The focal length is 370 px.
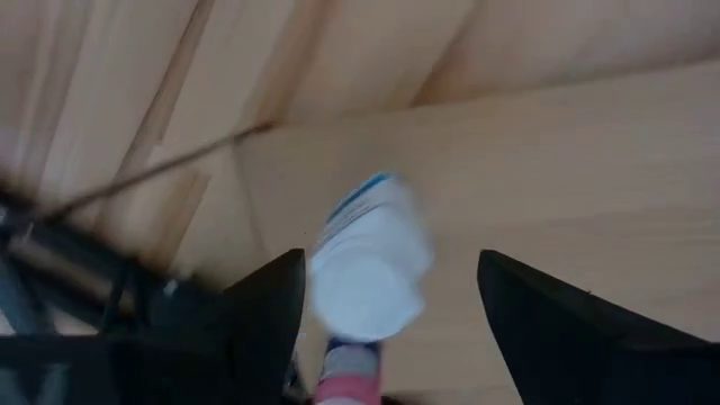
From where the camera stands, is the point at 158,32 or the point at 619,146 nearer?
the point at 619,146

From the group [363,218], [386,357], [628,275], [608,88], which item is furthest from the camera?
[386,357]

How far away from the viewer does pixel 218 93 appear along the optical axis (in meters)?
0.244

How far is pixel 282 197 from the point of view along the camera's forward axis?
0.216 m

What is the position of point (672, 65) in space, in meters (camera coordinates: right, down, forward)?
(0.184, -0.083, 0.214)

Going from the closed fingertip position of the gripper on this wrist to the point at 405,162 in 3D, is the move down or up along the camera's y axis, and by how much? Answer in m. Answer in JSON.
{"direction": "up", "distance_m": 0.043}

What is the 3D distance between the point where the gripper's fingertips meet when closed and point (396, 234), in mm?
44

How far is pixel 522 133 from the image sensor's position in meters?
0.192

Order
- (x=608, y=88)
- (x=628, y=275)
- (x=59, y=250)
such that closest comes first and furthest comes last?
(x=608, y=88), (x=628, y=275), (x=59, y=250)

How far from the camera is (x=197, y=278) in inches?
11.72

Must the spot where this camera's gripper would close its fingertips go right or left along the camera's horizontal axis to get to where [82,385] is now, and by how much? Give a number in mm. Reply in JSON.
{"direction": "left", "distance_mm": 37}

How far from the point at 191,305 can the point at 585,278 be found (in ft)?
0.898

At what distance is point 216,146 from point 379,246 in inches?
6.63

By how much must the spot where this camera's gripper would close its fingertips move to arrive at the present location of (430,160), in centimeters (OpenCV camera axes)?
(2.7, -4.4, 9.1)

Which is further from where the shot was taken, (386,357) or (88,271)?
(88,271)

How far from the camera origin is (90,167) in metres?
0.272

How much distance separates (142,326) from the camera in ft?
0.910

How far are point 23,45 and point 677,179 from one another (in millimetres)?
412

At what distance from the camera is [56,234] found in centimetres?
28.2

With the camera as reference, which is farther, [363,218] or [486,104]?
[486,104]

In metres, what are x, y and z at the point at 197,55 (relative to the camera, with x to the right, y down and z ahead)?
(-0.108, -0.098, 0.236)

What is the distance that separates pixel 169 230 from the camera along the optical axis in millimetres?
285

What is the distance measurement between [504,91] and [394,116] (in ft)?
0.269

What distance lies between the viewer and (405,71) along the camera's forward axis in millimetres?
229

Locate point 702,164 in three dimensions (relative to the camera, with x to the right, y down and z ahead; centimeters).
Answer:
(17.9, -2.2, 19.0)

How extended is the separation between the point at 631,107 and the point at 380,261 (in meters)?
0.155
